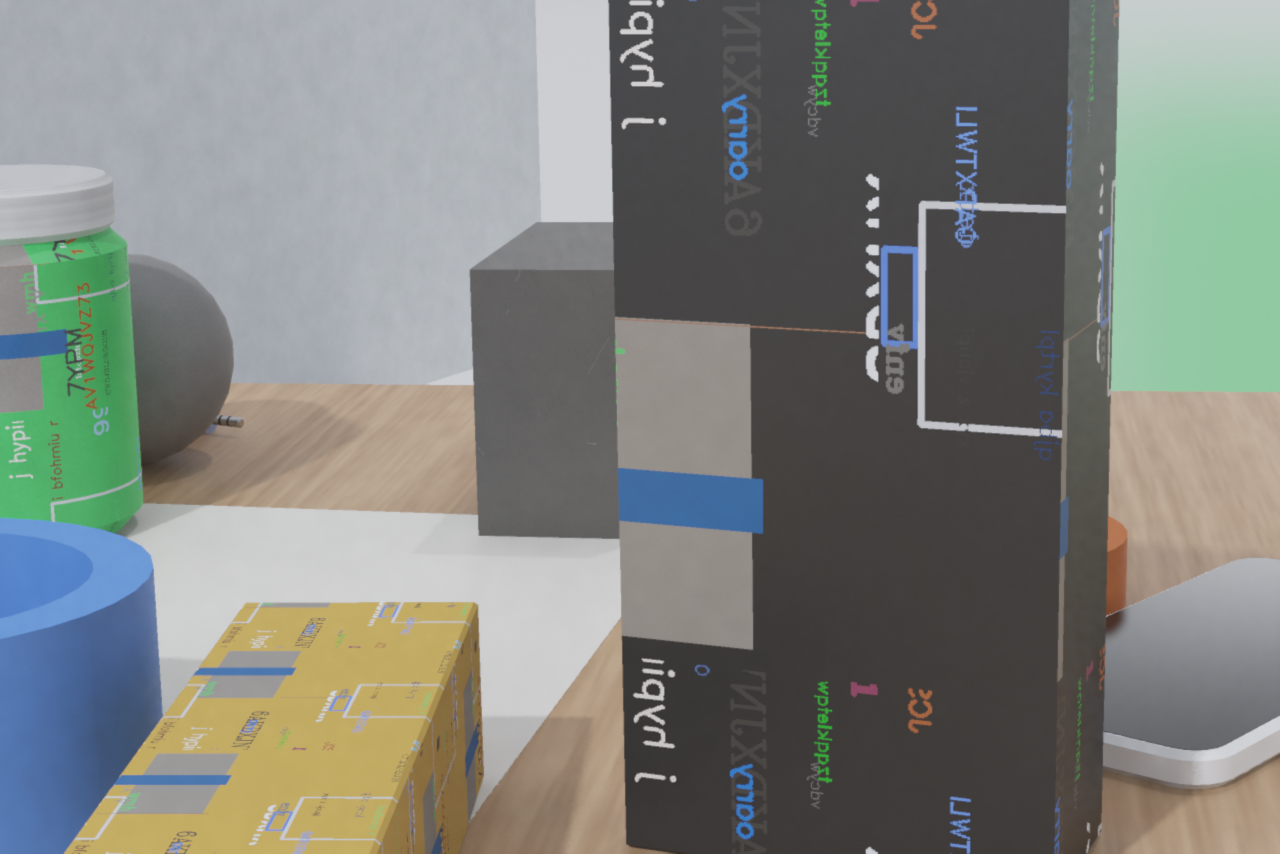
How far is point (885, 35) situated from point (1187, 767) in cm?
16.8

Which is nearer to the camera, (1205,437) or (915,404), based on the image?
(915,404)

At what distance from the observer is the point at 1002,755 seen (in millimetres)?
449

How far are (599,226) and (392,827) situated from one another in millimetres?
393

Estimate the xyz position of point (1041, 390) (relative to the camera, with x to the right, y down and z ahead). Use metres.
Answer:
(0.068, -0.006, 0.432)

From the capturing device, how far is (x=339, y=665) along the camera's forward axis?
1.548 ft

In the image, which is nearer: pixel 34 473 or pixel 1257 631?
pixel 1257 631

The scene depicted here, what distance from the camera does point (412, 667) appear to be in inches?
18.49

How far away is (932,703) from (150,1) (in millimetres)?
4463

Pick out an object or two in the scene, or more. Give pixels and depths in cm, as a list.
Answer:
- phone [1196,679]: 54.9 cm

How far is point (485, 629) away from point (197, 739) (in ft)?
0.634

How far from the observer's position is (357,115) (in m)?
5.316

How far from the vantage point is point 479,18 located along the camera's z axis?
18.620ft

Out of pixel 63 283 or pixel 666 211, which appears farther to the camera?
pixel 63 283

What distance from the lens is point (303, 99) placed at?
16.905 ft

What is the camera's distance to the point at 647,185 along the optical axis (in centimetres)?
45.3

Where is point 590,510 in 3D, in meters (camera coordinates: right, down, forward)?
(-0.014, 0.023, 0.703)

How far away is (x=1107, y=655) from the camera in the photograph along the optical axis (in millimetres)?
567
